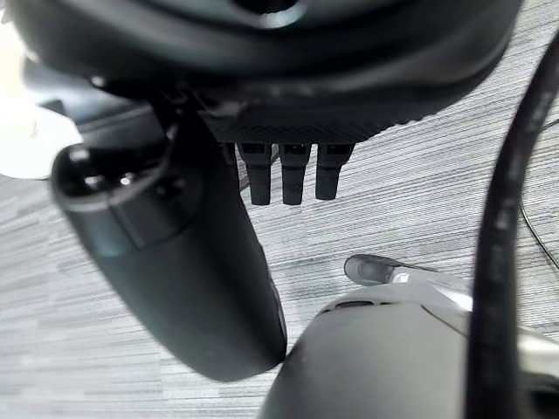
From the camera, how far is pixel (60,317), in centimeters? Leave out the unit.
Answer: 101.4
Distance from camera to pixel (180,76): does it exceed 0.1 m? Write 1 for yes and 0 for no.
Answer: 0
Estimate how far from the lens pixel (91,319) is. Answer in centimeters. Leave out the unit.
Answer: 94.6
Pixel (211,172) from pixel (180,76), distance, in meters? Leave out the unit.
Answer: 0.020
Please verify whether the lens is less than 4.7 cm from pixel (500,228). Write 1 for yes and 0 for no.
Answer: 0
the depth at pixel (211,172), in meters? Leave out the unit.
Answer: 0.063
